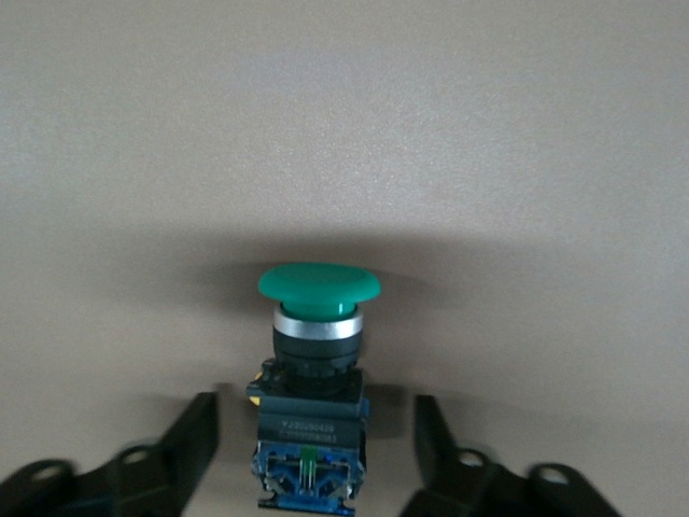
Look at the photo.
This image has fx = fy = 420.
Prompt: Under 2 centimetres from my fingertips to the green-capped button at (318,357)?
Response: no

